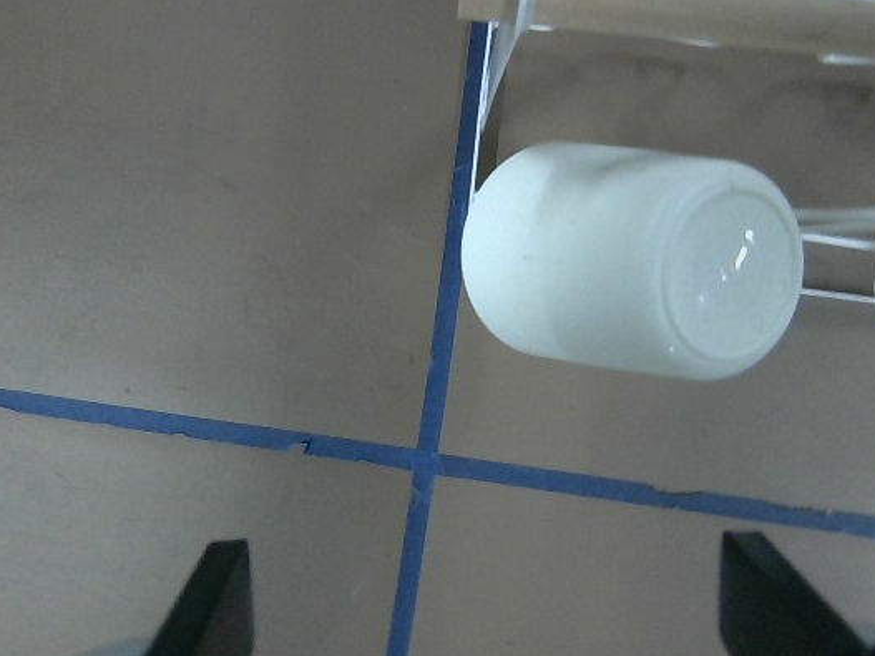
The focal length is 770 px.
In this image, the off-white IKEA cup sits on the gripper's right.
